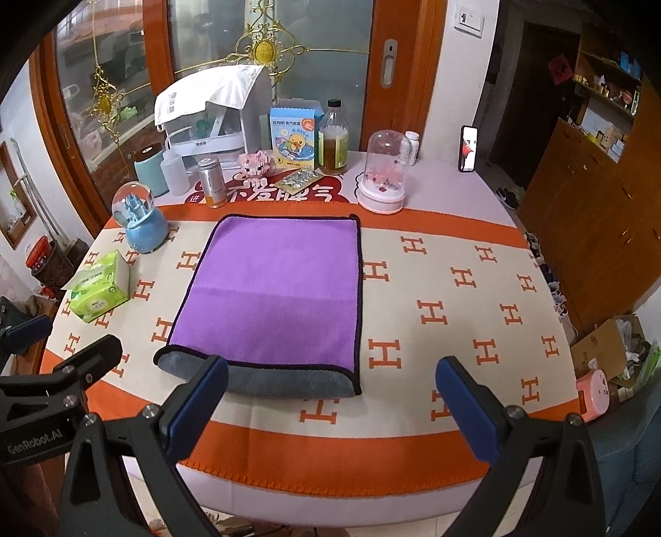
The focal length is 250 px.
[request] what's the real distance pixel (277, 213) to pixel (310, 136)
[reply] Roughly 0.224 m.
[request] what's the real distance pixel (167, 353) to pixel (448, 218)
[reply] Roughly 0.610 m.
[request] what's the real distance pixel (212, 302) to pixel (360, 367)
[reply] Roughly 0.248 m.
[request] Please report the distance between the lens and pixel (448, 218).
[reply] Roughly 0.531 m.
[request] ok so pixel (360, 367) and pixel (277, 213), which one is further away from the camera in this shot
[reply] Pixel (277, 213).
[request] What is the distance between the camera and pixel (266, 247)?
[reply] Roughly 0.446 m.
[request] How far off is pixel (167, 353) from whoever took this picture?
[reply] Roughly 0.291 m.
